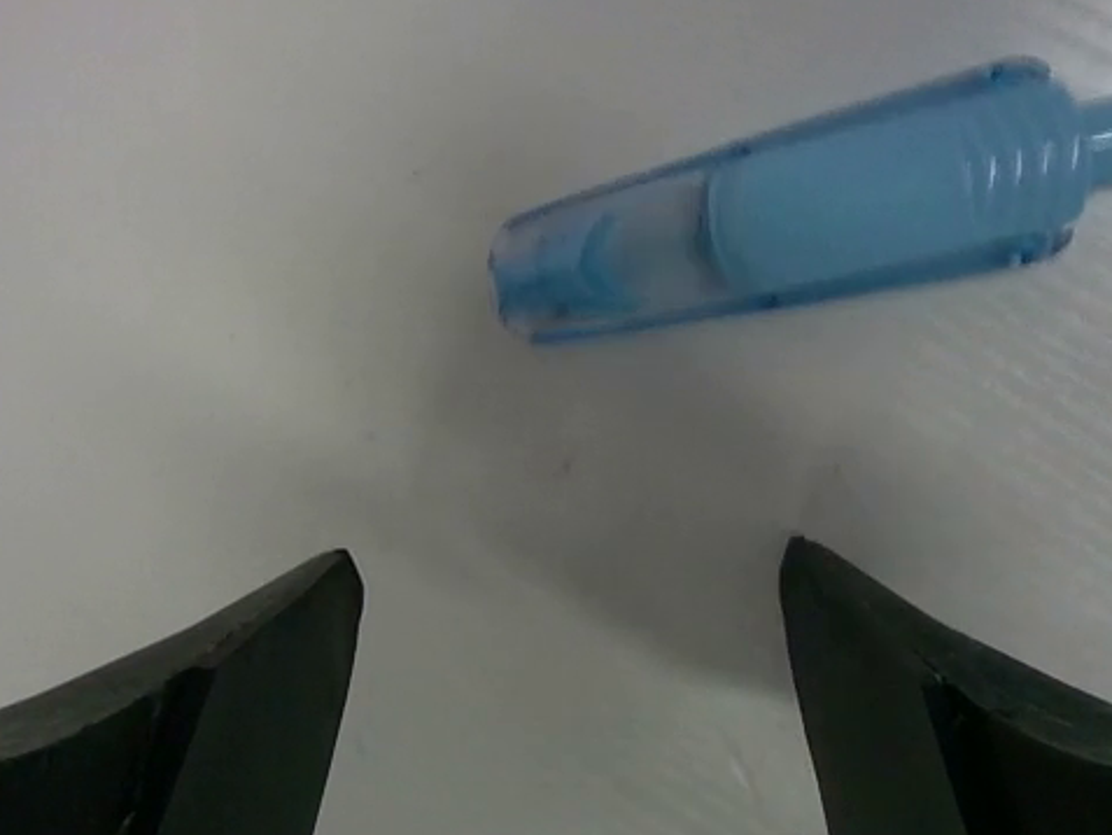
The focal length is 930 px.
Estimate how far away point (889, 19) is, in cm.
12.9
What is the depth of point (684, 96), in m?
0.140
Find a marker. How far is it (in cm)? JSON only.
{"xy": [959, 176], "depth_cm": 12.0}
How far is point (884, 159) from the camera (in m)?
0.123
